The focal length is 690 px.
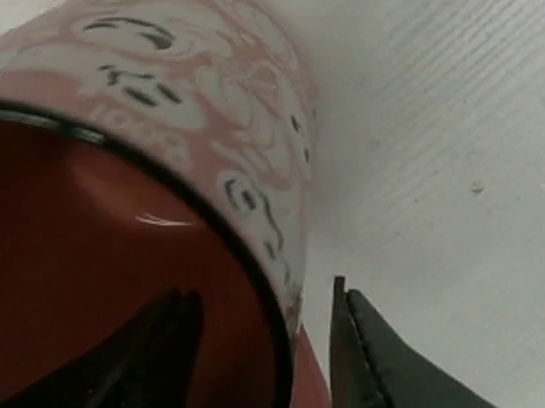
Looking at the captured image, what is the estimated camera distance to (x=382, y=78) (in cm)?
20.7

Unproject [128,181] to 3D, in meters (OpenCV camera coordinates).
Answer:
(-0.042, -0.006, 0.205)

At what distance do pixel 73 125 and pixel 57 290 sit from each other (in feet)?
0.264

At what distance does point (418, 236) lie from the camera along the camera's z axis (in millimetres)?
228

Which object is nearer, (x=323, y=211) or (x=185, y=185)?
(x=185, y=185)

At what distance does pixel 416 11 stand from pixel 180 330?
0.402ft

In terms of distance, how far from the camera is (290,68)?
0.185 meters

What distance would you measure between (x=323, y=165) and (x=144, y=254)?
6.3 cm

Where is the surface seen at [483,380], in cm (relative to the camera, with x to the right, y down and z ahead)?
(7.8, 6.5, 25.0)

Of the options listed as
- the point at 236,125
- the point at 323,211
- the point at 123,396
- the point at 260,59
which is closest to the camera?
the point at 123,396

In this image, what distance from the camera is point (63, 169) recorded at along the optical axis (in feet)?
0.638

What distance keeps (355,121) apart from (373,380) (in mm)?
130

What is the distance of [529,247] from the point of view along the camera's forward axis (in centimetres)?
22.5

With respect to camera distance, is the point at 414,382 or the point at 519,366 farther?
the point at 519,366

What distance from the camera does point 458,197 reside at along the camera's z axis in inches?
8.68

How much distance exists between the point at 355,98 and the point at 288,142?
67 millimetres

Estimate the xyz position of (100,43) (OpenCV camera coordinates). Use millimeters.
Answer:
(-33, -30, 133)

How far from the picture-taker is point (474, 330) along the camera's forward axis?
24.1 centimetres

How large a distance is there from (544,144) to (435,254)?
50 millimetres

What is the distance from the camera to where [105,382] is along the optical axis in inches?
3.56

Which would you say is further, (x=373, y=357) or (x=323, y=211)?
(x=323, y=211)

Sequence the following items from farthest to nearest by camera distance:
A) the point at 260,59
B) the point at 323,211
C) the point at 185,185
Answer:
the point at 323,211 > the point at 260,59 > the point at 185,185

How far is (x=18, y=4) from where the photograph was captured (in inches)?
8.26
